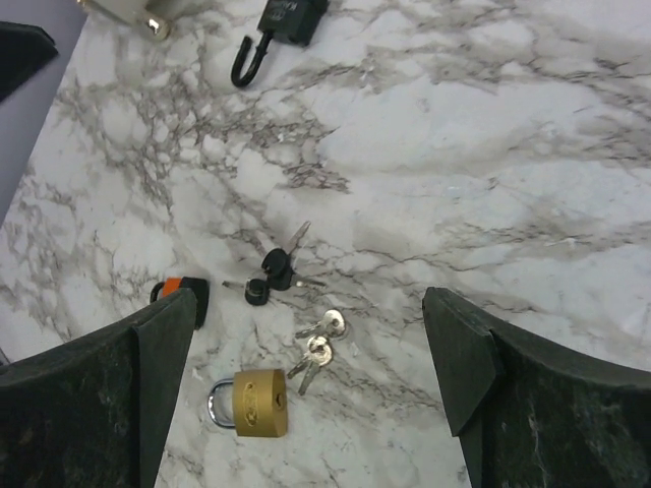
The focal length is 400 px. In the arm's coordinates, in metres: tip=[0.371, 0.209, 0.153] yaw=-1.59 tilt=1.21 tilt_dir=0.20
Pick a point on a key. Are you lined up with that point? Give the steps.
Key: at (331, 325)
Where the gripper would land, going straight down: (420, 320)
Error right in the picture ≈ -0.067 m
Error up in the picture ≈ 0.000 m
Picture right, in the arm's axes = (cos(yaw), sin(yaw)) = (cos(-1.59), sin(-1.59)) = (-0.019, -1.000)
Picture up, in the arm's axes = (-sin(yaw), cos(yaw)) = (1.000, -0.019)
Move = error right * picture right + error up * picture up = -0.067 * (-0.019, -1.000) + 0.000 * (1.000, -0.019) = (0.001, 0.067) m
Target = tip + move = (0.371, 0.209) + (0.001, 0.067) = (0.372, 0.276) m
Length of the move = sqrt(0.001^2 + 0.067^2) = 0.067 m
Lined up (within 0.02 m)? 0.067 >= 0.02, so no
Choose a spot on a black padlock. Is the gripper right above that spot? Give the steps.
Black padlock: at (290, 20)
Where the gripper would land, going straight down: (420, 320)
Error right in the picture ≈ -0.083 m
Error up in the picture ≈ 0.255 m
Picture right, in the arm's axes = (cos(yaw), sin(yaw)) = (cos(-1.59), sin(-1.59)) = (-0.019, -1.000)
Picture up, in the arm's axes = (-sin(yaw), cos(yaw)) = (1.000, -0.019)
Move = error right * picture right + error up * picture up = -0.083 * (-0.019, -1.000) + 0.255 * (1.000, -0.019) = (0.257, 0.078) m
Target = tip + move = (0.371, 0.209) + (0.257, 0.078) = (0.628, 0.287) m
Length of the move = sqrt(0.257^2 + 0.078^2) = 0.269 m
Lined up (within 0.02 m)? 0.269 >= 0.02, so no
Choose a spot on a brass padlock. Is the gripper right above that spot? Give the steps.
Brass padlock: at (258, 388)
Where the gripper would land, going straight down: (420, 320)
Error right in the picture ≈ -0.121 m
Error up in the picture ≈ -0.044 m
Picture right, in the arm's axes = (cos(yaw), sin(yaw)) = (cos(-1.59), sin(-1.59)) = (-0.019, -1.000)
Picture up, in the arm's axes = (-sin(yaw), cos(yaw)) = (1.000, -0.019)
Move = error right * picture right + error up * picture up = -0.121 * (-0.019, -1.000) + (-0.044) * (1.000, -0.019) = (-0.042, 0.122) m
Target = tip + move = (0.371, 0.209) + (-0.042, 0.122) = (0.329, 0.331) m
Length of the move = sqrt((-0.042)^2 + 0.122^2) = 0.129 m
Lined up (within 0.02 m)? 0.129 >= 0.02, so no
